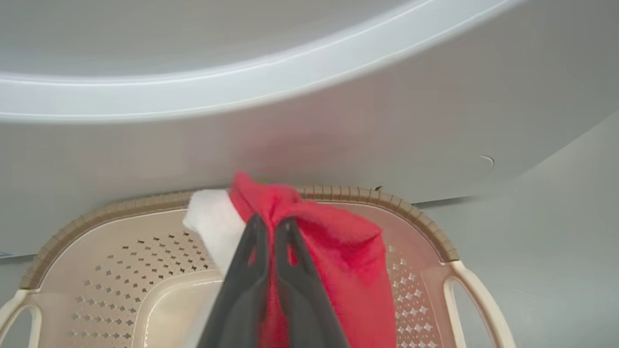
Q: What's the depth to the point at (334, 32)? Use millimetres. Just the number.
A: 173
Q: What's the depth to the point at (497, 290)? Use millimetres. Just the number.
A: 408
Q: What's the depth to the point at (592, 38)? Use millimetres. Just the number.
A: 186
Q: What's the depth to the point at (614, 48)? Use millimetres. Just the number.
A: 195
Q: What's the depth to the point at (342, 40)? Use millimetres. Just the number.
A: 173
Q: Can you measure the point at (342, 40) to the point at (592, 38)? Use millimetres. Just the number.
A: 134
